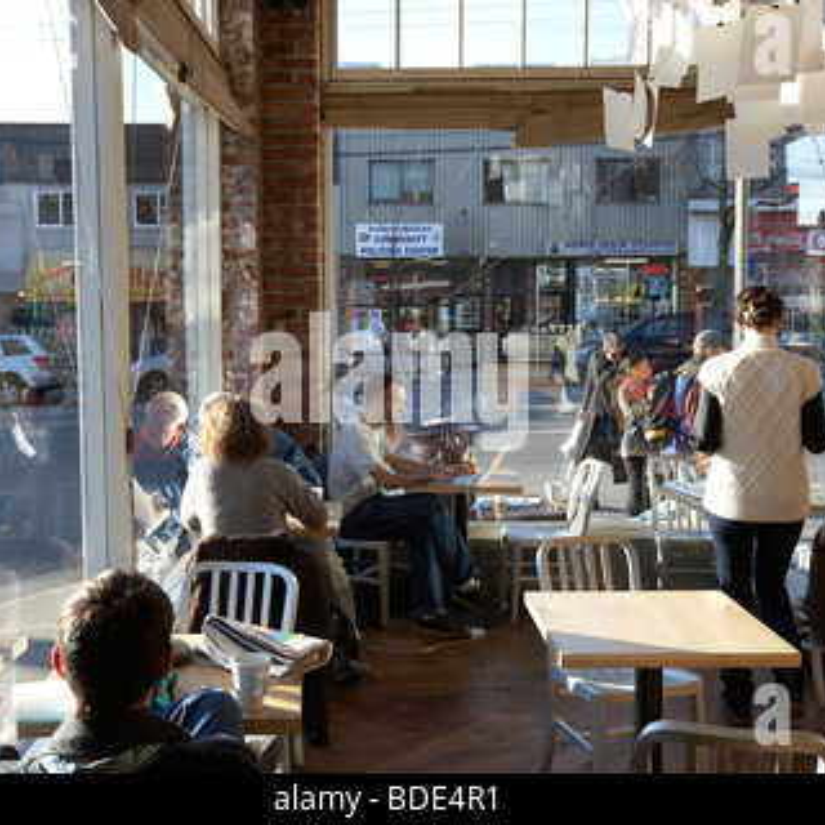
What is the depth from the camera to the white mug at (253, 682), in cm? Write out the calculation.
Edges: (249, 652), (249, 712)
True span across the line of sight: about 13.5 cm
Apparent span = 712 - 652 = 60 px
Focal length: about 1070 px
Depth = focal length * true span / apparent span = 1070 * 13.5 / 60 = 240.8 cm
